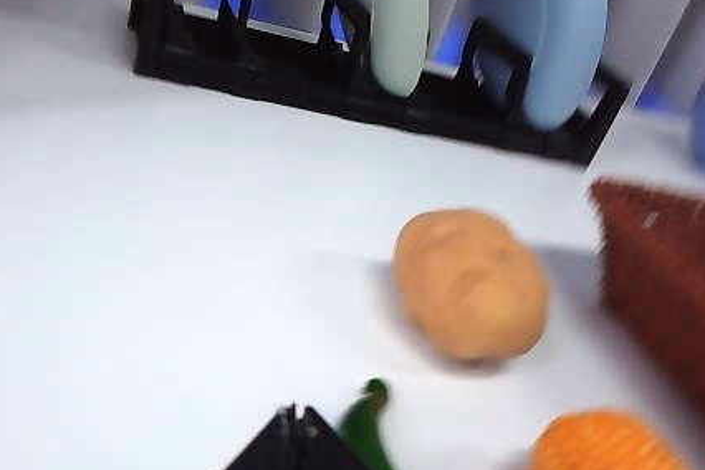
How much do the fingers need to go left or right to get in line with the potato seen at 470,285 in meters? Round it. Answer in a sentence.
To be in line with the potato seen at 470,285, the fingertips should slide 0.07 meters to the right.
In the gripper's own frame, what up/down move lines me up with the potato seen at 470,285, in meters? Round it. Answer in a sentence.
The TCP, moving up or down in the gripper's own frame to center on the potato seen at 470,285, needs to go 0.04 meters down.
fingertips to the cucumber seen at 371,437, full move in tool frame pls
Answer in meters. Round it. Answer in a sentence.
In the tool frame, the offset from the fingertips to the cucumber seen at 371,437 is 0.03 meters to the right, 0.08 meters down and 0.13 meters forward.
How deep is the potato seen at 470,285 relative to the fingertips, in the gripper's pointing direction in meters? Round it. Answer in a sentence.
In the pointing direction, the distance still to close between the jaws and the potato seen at 470,285 is 0.19 meters.
